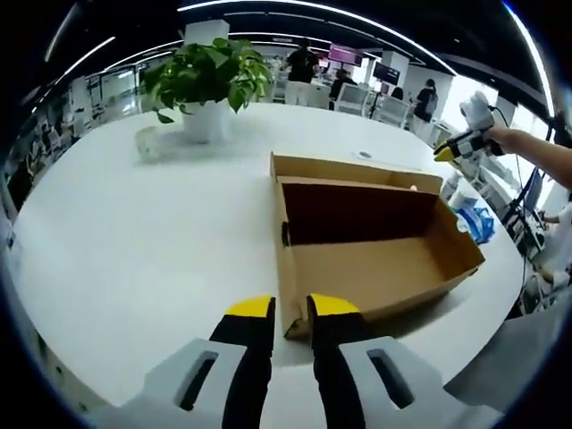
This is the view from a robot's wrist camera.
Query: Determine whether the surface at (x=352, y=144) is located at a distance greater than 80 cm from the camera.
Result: no
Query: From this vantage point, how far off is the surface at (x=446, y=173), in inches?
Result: about 24.5 in
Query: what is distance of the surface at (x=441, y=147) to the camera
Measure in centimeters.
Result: about 30.8 cm
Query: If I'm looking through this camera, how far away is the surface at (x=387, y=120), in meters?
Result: about 2.721 m
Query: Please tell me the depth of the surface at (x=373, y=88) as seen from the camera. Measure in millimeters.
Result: about 3030 mm
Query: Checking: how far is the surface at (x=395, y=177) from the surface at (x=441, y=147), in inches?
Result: about 5.6 in
